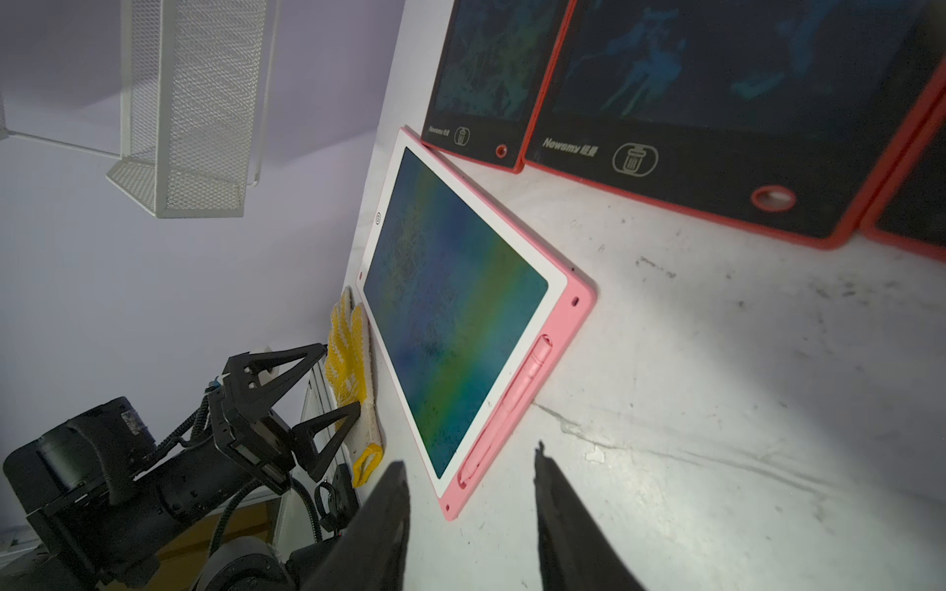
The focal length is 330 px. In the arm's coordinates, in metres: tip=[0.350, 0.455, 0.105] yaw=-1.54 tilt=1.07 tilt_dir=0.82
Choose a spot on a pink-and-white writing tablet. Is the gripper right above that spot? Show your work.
Pink-and-white writing tablet: at (451, 328)
Spot straight below the gripper: (622, 439)
Gap right in the image ~ -0.127 m
Gap up in the image ~ 0.054 m
Image right, in the arm's axes = (cos(yaw), sin(yaw)) = (cos(-1.54), sin(-1.54)) = (0.031, -1.000)
Image up, in the arm's axes = (-sin(yaw), cos(yaw)) = (1.000, 0.031)
Move = gap right * image right + gap up * image up = -0.127 * (0.031, -1.000) + 0.054 * (1.000, 0.031) = (0.050, 0.129) m
New position = tip + move = (0.350, 0.455) + (0.050, 0.129) = (0.400, 0.584) m
Distance to move = sqrt(0.050**2 + 0.129**2) = 0.138 m
Lined up (within 0.02 m)? 0.138 >= 0.02, so no
